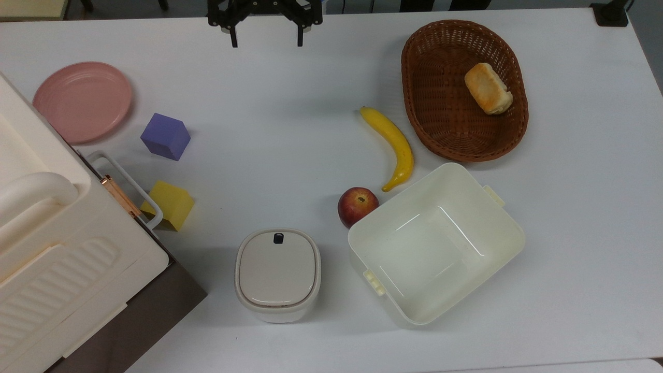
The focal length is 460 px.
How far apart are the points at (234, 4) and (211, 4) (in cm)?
3.6
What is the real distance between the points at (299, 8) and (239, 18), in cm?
8.4
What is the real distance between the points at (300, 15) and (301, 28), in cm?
1.7
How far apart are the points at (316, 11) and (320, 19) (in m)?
0.017
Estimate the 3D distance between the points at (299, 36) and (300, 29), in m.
0.015
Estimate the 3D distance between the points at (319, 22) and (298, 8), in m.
0.034
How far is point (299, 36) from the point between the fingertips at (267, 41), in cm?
5.1
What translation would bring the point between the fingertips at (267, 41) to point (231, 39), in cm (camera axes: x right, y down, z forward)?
-4.5, 0.5, -2.6
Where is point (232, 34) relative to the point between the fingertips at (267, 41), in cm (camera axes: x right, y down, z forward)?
-4.2, 0.1, -3.4
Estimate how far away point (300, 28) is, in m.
0.633
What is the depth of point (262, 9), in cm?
59.4
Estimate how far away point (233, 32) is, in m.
0.630
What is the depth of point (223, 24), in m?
0.611
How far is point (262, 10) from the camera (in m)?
0.595
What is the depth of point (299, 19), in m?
0.615
